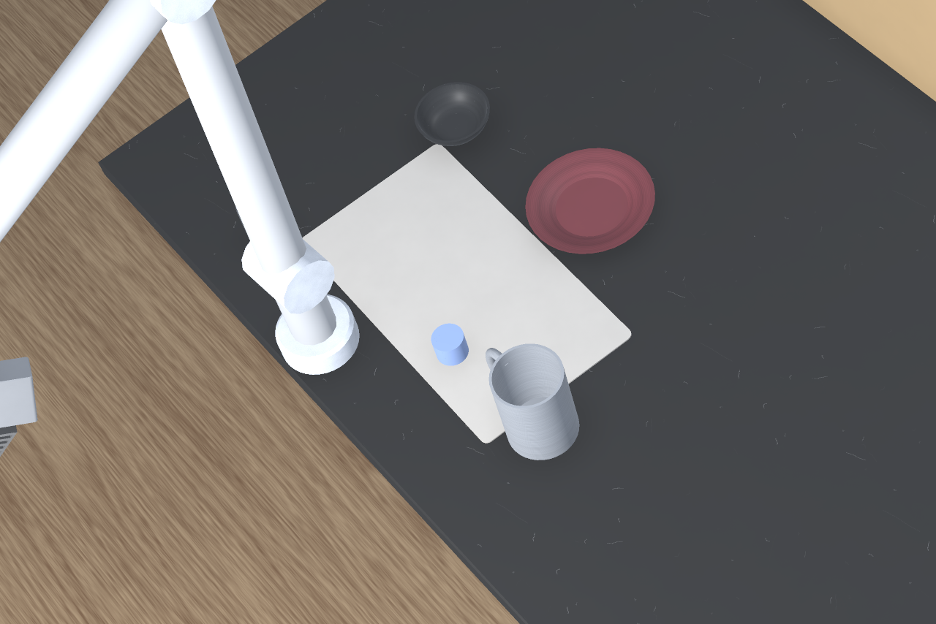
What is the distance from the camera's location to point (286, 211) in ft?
7.60

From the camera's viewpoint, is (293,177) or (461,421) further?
(293,177)

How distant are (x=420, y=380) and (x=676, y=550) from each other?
1.169ft

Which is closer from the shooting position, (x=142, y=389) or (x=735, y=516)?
(x=735, y=516)

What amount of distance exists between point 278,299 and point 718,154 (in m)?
0.54

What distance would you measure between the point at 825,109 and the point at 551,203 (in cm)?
32.9

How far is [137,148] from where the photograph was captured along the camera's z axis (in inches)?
107.88

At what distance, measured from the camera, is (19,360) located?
7.193ft

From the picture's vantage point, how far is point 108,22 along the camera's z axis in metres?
2.02

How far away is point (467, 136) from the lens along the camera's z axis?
261.5 cm

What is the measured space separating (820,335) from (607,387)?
0.23 m

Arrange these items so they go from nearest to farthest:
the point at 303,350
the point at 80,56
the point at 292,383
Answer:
the point at 80,56
the point at 303,350
the point at 292,383

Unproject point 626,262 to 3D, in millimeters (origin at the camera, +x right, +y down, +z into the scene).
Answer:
(175, -54, 2513)

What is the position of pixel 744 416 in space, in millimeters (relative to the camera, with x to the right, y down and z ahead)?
(288, 109, 2376)

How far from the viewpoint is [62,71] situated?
6.685ft

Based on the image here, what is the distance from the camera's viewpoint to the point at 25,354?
3427 mm

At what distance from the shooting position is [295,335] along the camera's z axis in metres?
2.48
